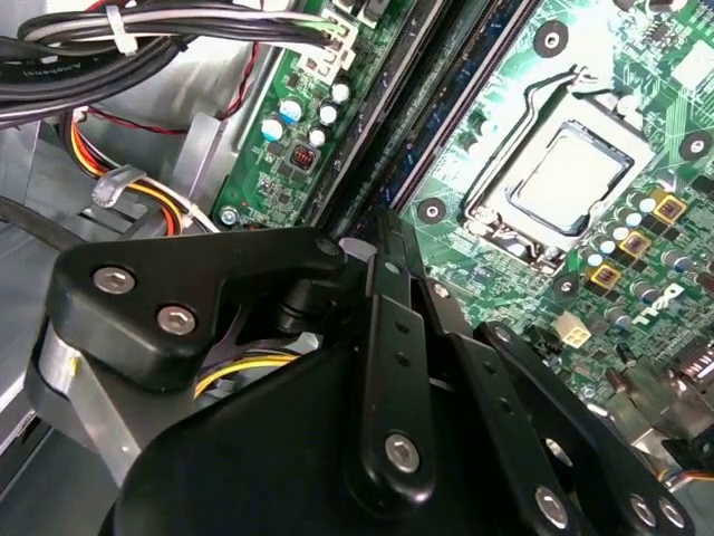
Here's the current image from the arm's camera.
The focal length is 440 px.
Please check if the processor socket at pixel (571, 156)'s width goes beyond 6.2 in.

No

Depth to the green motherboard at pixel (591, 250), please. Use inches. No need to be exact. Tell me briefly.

About 8 in.

